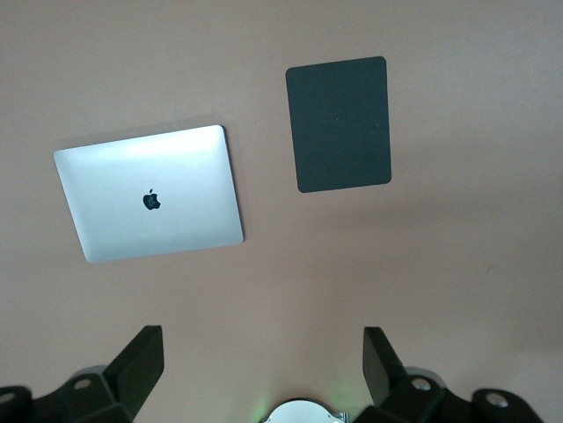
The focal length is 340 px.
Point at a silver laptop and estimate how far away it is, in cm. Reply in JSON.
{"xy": [155, 194], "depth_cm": 60.4}
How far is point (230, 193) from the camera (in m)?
0.60
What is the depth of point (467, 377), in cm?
69.3
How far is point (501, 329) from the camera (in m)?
0.67
